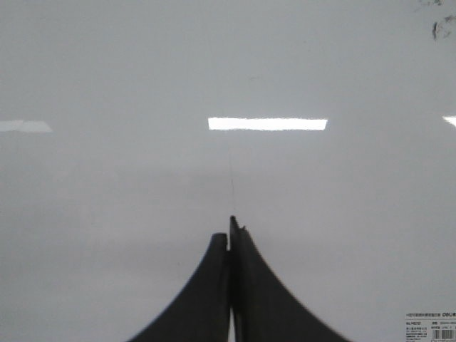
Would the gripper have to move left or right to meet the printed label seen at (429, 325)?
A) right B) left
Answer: A
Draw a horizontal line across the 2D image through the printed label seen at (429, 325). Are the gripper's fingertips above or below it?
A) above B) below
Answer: A
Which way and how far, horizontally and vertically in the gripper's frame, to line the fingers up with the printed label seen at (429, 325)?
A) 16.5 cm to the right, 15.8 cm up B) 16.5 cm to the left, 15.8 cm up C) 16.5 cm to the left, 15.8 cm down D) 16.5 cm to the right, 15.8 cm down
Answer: D
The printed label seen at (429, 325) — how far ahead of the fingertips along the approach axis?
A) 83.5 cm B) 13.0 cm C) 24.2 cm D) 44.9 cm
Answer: B
